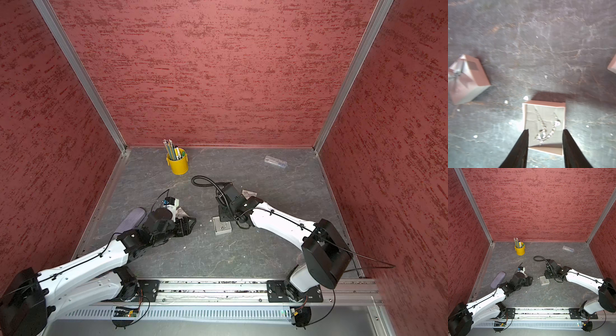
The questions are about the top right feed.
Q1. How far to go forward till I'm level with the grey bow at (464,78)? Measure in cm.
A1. 11.1 centimeters.

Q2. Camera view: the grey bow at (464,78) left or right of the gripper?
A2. Left.

